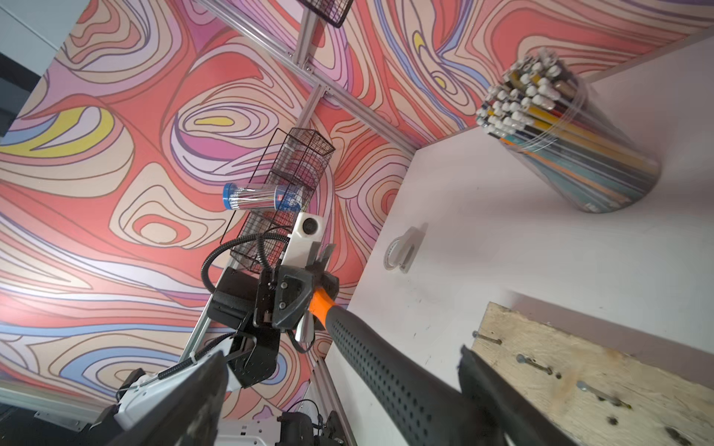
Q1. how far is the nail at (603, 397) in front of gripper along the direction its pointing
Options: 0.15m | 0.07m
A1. 0.07m

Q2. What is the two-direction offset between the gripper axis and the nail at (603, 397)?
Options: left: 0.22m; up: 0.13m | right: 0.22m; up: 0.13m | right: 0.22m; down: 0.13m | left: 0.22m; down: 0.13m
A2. right: 0.22m; down: 0.13m

